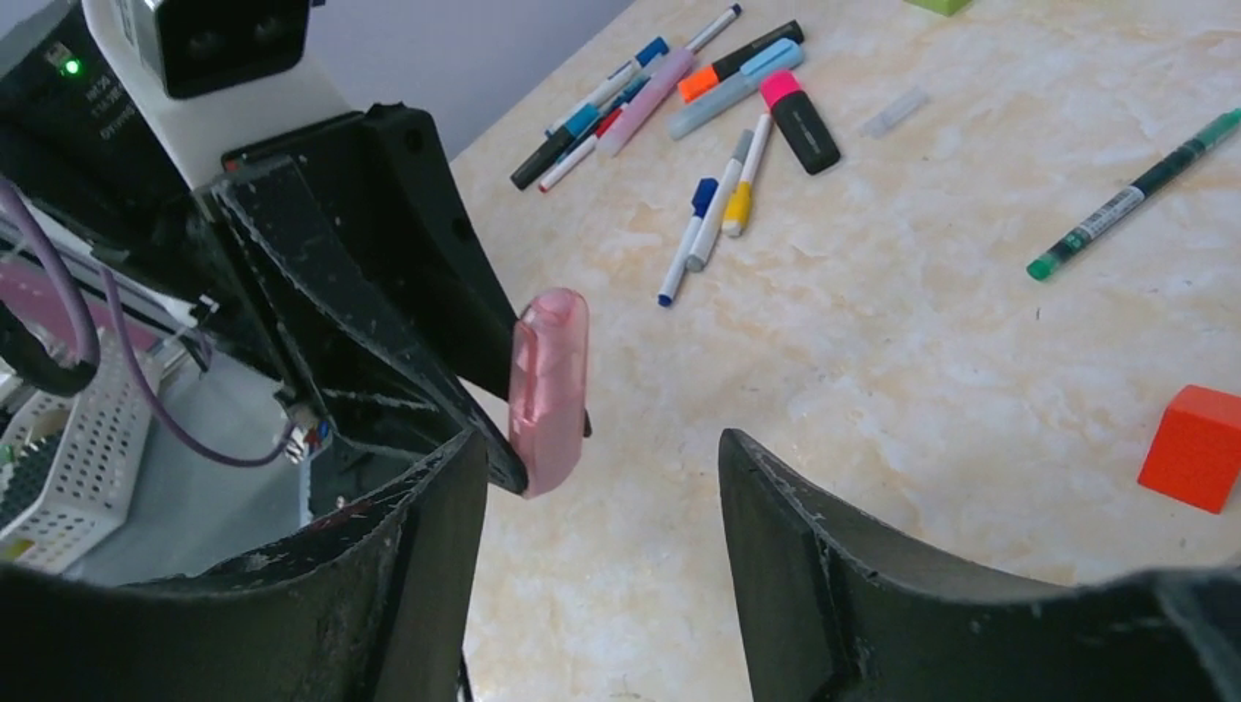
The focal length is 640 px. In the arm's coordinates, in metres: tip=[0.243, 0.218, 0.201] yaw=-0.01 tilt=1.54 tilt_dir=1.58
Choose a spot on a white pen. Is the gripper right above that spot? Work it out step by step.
White pen: pixel (700, 255)
Spot straight below the gripper: (825, 630)
Gap right in the image: about -0.031 m
Gap up in the image: about 0.242 m
Image right, in the arm's axes = (cos(yaw), sin(yaw)) = (cos(-0.01), sin(-0.01)) = (1.000, -0.010)
Image up, in the arm's axes = (-sin(yaw), cos(yaw)) = (0.010, 1.000)
Move = gap right * image right + gap up * image up = -0.031 * (1.000, -0.010) + 0.242 * (0.010, 1.000) = (-0.029, 0.242) m
Target = tip + move = (0.243, 0.218) + (-0.029, 0.242) = (0.214, 0.460) m
Length of the move = sqrt((-0.029)^2 + 0.242^2) = 0.244 m
Lined up (within 0.02 m)? 0.244 >= 0.02, so no
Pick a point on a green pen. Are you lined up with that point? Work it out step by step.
Green pen: pixel (1088, 233)
Spot straight below the gripper: (825, 630)
Gap right in the image: about 0.163 m
Gap up in the image: about 0.155 m
Image right, in the arm's axes = (cos(yaw), sin(yaw)) = (cos(-0.01), sin(-0.01)) = (1.000, -0.010)
Image up, in the arm's axes = (-sin(yaw), cos(yaw)) = (0.010, 1.000)
Move = gap right * image right + gap up * image up = 0.163 * (1.000, -0.010) + 0.155 * (0.010, 1.000) = (0.165, 0.153) m
Target = tip + move = (0.243, 0.218) + (0.165, 0.153) = (0.408, 0.371) m
Length of the move = sqrt(0.165^2 + 0.153^2) = 0.225 m
Lined up (within 0.02 m)? 0.225 >= 0.02, so no
